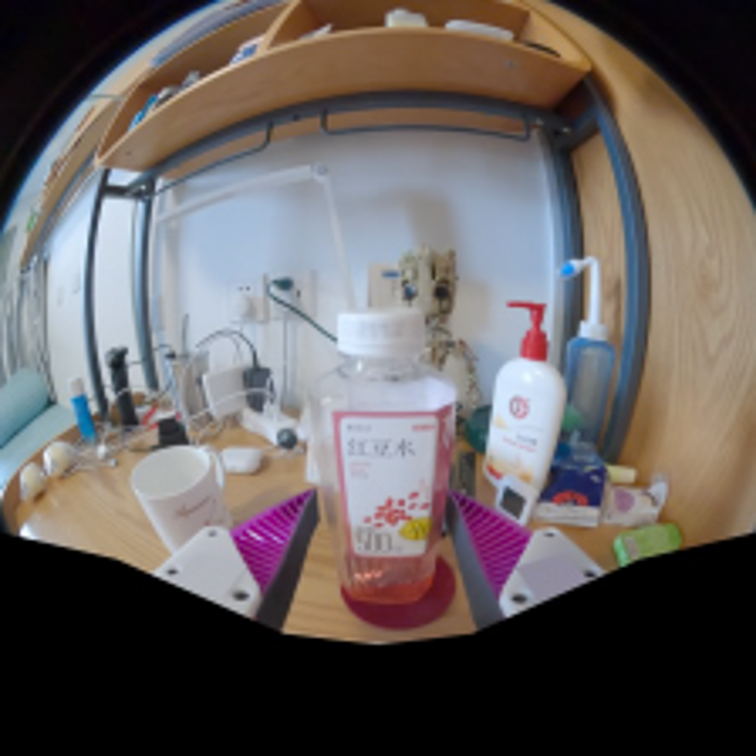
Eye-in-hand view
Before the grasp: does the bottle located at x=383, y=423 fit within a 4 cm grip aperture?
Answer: nope
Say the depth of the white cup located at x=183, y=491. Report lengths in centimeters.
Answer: Looks like 15.4 cm.
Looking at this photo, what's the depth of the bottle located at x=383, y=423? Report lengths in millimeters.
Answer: Maybe 116 mm.
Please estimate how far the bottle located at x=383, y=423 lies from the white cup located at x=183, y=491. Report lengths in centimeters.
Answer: Somewhere around 14.9 cm.
